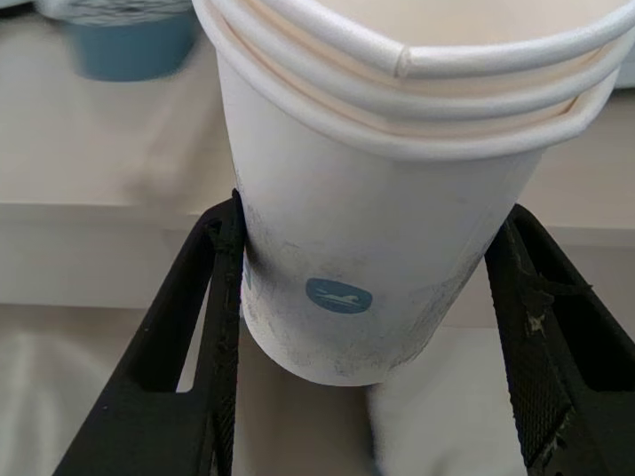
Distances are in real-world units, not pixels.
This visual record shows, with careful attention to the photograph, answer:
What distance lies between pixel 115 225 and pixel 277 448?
1.576 ft

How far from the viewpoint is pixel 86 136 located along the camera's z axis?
438 millimetres

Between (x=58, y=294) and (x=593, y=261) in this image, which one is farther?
(x=58, y=294)

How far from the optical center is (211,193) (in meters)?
0.370

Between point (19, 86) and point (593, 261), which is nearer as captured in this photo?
point (593, 261)

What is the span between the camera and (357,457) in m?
0.750

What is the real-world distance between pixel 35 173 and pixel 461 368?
42.7 cm

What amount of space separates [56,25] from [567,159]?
54.3 cm

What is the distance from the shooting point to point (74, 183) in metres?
0.387

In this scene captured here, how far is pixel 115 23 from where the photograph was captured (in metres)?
0.492

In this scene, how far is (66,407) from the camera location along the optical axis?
66.4 cm

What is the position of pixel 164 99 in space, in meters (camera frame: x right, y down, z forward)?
(-0.127, -0.115, 0.480)

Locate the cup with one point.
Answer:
(358, 148)

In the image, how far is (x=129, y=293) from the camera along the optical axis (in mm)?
426

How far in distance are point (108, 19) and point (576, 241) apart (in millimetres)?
418

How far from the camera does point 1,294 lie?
0.438m

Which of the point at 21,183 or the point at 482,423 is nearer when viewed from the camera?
the point at 21,183

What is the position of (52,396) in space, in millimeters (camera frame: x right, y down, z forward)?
(-305, 183, 661)
